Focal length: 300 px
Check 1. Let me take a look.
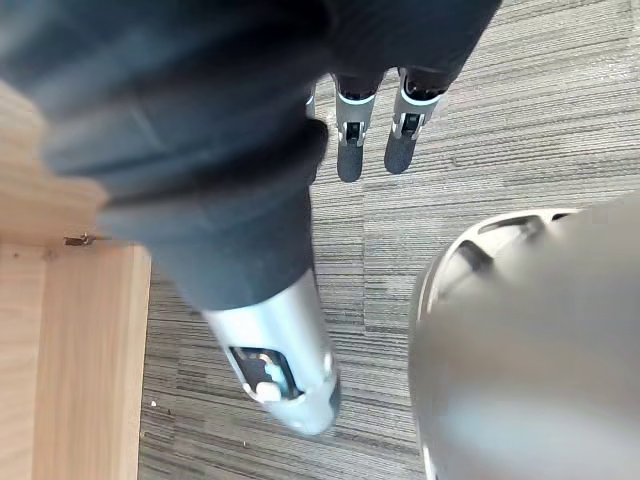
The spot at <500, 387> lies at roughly 0.134m from the camera.
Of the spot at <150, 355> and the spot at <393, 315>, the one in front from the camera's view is the spot at <393, 315>.
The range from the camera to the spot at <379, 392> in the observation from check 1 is 0.562m.
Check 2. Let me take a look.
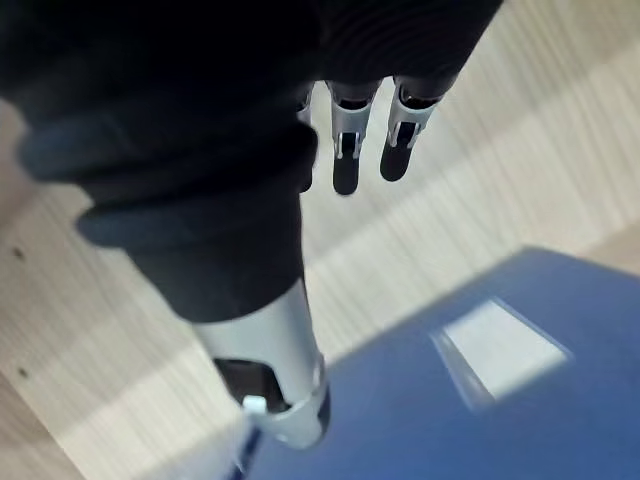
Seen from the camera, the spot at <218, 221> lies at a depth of 0.047m.
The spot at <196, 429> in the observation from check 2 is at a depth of 0.377m.
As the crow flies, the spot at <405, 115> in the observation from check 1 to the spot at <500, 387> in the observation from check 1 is 0.133m.
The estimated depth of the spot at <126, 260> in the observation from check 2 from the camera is 0.340m.
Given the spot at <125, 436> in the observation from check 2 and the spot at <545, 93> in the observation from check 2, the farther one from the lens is the spot at <125, 436> in the observation from check 2.
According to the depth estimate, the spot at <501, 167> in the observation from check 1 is 0.517m from the camera.
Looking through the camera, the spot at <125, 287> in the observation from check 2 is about 0.347m away.
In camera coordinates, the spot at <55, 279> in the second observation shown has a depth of 0.351m.
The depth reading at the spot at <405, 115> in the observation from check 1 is 0.149m.
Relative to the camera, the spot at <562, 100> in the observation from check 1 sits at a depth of 0.490m.
